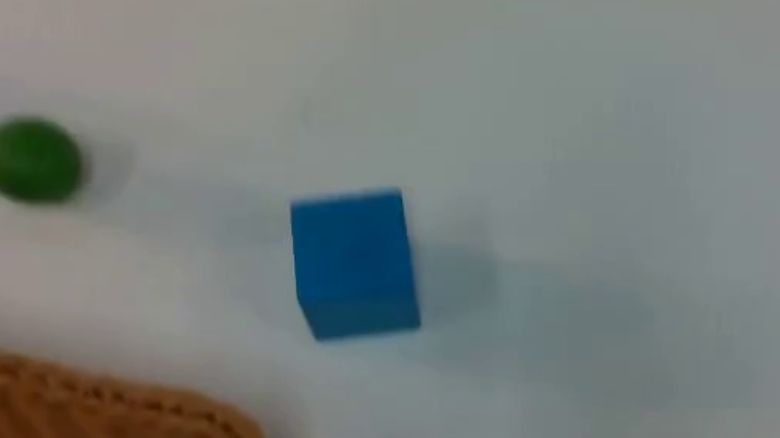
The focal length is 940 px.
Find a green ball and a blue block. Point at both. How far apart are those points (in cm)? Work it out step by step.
Green ball: pixel (36, 161), depth ~ 43.3 cm
Blue block: pixel (355, 262), depth ~ 39.7 cm
Gap across the image ~ 15.7 cm
Depth gap = 43.3 - 39.7 = 3.6 cm
Straight-line distance = sqrt(gap across the image**2 + depth gap**2) = sqrt(15.7**2 + 3.6**2) = 16.1 cm
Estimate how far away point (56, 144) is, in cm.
44.1
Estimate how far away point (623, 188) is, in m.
0.468
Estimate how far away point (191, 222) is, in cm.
46.0
